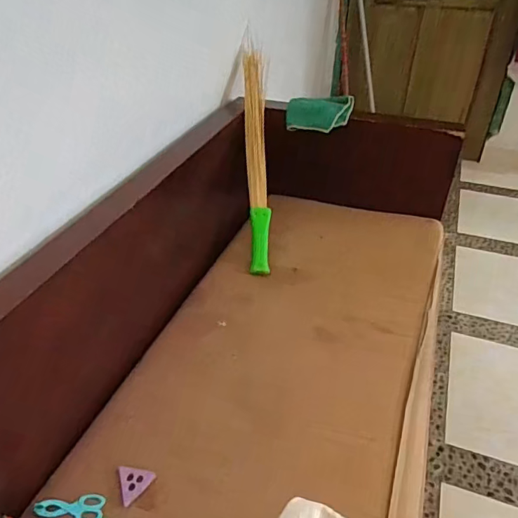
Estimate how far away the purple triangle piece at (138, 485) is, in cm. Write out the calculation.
Endpoints: (127, 466), (127, 507)
Actual size ~ 5.7 cm
Size in pixels = 507 - 466 = 41 px
Focal length ~ 460 px
Depth = focal length * actual size / size in pixels = 460 * 5.7 / 41 = 64.0 cm
